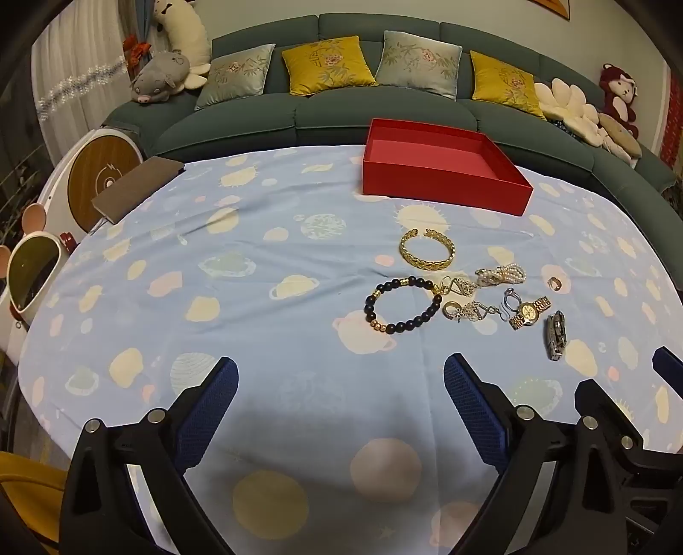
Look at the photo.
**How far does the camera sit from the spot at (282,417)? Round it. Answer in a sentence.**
I'd estimate 16 centimetres.

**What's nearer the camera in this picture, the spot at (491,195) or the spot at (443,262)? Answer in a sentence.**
The spot at (443,262) is nearer the lens.

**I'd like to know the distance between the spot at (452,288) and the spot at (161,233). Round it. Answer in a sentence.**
That's roughly 38 centimetres.

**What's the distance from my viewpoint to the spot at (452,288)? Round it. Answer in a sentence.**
The depth is 23 centimetres.

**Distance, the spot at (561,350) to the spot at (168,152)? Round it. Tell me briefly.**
140 centimetres

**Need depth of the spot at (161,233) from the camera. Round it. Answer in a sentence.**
It's 31 centimetres away.

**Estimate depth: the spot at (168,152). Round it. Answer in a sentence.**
The depth is 90 centimetres.

